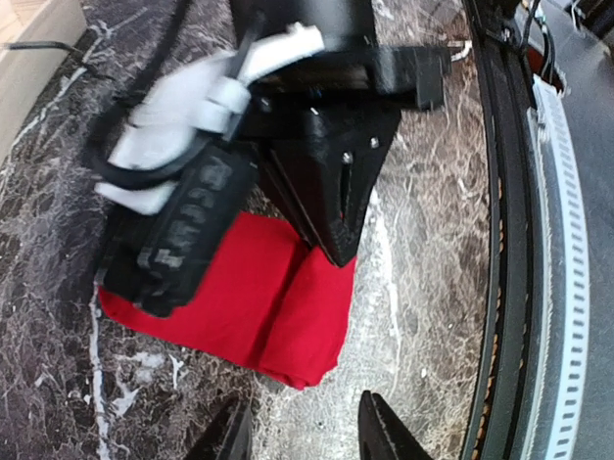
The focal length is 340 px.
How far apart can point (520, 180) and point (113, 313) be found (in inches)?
12.05

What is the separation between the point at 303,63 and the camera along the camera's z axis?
0.093m

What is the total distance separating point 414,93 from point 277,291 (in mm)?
115

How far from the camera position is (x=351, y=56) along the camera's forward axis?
8.3 cm

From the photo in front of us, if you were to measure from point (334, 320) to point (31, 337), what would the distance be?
0.567 feet

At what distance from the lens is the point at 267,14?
0.298 feet

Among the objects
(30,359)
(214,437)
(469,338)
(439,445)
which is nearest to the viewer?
(214,437)

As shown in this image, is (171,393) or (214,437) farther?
(171,393)

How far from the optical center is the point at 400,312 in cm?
18.9

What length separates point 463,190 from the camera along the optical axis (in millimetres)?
225

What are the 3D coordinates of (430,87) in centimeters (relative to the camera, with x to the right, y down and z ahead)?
(4.2, -4.8, 10.2)

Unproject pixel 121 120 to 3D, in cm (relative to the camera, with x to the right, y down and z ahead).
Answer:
(-12.2, -7.3, 19.2)

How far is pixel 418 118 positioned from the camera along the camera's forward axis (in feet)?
0.780

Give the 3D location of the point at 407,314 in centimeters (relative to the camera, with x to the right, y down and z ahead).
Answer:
(6.0, 5.0, 18.9)

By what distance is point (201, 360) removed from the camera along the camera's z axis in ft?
0.526

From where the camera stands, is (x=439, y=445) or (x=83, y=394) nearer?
(x=83, y=394)

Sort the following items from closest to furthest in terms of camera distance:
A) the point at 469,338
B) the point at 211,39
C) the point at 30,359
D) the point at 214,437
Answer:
the point at 214,437 < the point at 30,359 < the point at 469,338 < the point at 211,39

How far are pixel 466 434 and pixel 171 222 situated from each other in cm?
21.1

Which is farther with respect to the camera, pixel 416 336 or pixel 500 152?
pixel 500 152

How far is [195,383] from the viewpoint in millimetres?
156

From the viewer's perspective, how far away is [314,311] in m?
0.153

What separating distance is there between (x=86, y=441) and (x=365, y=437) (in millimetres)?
158

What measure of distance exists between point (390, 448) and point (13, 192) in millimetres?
247
